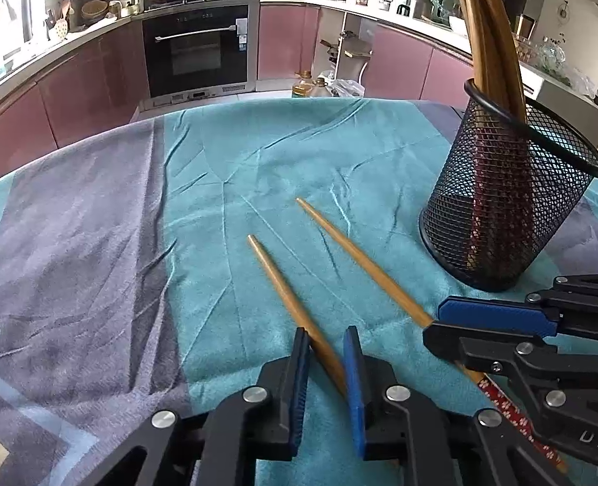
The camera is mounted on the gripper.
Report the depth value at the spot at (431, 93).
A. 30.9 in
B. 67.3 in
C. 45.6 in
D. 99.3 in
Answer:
A.
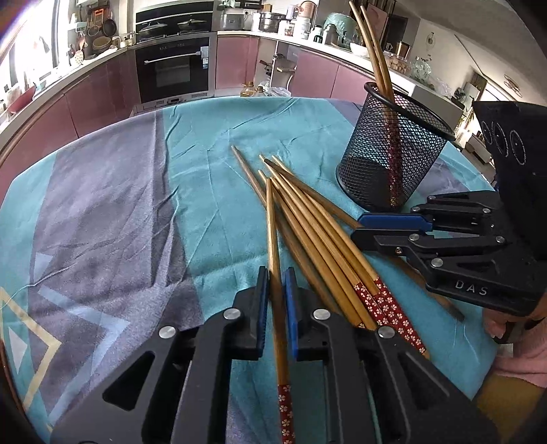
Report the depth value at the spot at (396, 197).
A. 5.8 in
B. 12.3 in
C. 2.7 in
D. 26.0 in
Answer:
A.
